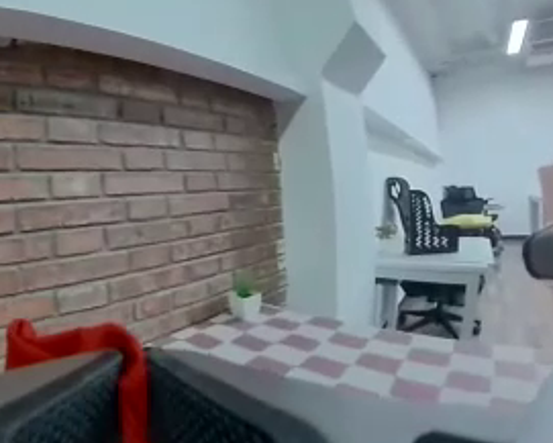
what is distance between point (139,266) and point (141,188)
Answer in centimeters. That's roughly 18.3 cm.
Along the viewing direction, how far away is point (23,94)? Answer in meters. Roughly 0.407 m from the viewpoint.
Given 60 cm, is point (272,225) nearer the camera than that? no
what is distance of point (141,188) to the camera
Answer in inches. The depth is 25.7 in.
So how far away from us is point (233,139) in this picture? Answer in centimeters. Around 95.1 cm.
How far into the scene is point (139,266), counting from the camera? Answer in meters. Roughly 0.651 m.
